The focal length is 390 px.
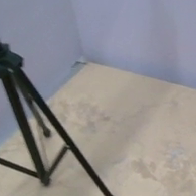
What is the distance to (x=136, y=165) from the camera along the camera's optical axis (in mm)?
800

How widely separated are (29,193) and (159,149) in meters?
0.27

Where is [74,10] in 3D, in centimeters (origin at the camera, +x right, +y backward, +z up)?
(-5.4, -108.9, 22.5)

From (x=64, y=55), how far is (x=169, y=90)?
0.30 metres

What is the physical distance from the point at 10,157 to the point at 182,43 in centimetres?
46.9

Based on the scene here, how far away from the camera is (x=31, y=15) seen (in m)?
0.97

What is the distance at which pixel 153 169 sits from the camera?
0.78 meters

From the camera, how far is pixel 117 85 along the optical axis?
1.02 m

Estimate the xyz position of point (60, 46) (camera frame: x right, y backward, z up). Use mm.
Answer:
(-90, -1075, 129)

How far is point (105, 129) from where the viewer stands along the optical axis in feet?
2.96

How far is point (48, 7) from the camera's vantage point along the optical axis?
1.01m

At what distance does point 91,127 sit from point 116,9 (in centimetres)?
30.5

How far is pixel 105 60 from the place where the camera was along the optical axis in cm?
113.3

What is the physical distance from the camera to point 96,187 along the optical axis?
0.77 meters

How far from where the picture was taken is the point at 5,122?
0.94 meters

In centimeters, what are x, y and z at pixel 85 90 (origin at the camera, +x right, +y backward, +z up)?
(-2.7, -102.7, 1.6)

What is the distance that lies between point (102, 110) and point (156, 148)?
185mm
